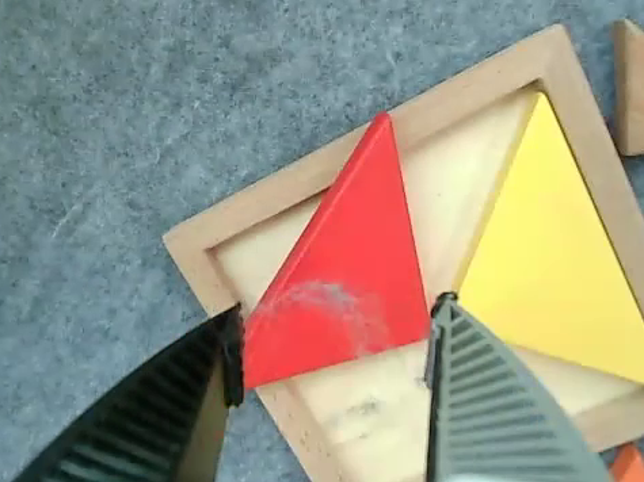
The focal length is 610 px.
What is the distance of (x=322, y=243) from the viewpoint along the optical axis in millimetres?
162

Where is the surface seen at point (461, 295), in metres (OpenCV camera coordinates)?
(0.039, 0.016, 0.178)

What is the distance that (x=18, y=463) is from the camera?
212mm

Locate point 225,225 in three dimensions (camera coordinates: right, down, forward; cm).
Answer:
(-2.8, -0.4, 17.4)

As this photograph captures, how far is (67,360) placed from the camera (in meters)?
0.199

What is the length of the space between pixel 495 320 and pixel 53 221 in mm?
136

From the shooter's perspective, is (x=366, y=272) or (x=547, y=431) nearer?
(x=547, y=431)

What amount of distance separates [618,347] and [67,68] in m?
0.176

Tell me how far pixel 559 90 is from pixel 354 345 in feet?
0.284

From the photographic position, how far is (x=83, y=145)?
0.582 feet

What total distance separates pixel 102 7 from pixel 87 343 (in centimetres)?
10.4

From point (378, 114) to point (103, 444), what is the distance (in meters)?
0.104

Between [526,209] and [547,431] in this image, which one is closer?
[547,431]

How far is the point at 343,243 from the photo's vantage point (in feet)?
0.532

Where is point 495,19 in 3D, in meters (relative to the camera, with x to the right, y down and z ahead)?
(0.045, -0.058, 0.164)

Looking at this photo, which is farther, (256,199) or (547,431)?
(256,199)

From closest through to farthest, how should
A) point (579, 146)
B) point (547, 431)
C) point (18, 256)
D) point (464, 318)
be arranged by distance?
point (547, 431)
point (464, 318)
point (579, 146)
point (18, 256)

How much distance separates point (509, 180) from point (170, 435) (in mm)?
114

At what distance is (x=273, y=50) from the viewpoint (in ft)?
0.550

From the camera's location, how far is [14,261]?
7.45 inches

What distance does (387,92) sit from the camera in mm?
171

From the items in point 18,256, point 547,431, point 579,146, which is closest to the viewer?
point 547,431

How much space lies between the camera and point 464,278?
0.578 feet
